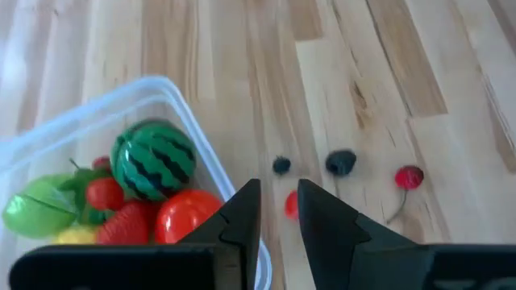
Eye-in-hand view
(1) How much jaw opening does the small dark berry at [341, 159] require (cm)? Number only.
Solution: 2.3
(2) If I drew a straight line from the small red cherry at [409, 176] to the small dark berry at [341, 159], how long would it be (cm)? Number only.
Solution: 5.7
